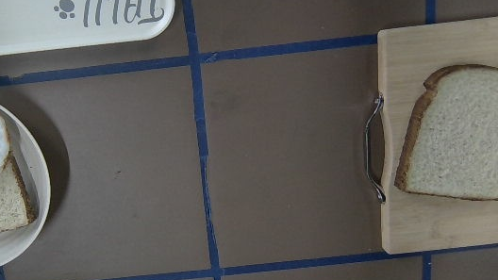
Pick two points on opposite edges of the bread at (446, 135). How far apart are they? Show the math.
Actual size ≈ 13.0 cm
Edge pixels: (446, 67), (446, 196)
Size in the image = 196 - 67 = 129 px
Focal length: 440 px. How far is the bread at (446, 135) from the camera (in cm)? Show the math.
Depth = focal length × actual size / size in the image = 440 × 13.0 / 129 = 44.3 cm
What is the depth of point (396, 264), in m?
0.493
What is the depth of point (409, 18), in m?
0.433
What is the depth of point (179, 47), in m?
0.440
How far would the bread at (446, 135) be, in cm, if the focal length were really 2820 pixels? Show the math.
Depth = focal length × actual size / size in the image = 2820 × 13.0 / 129 = 284.2 cm
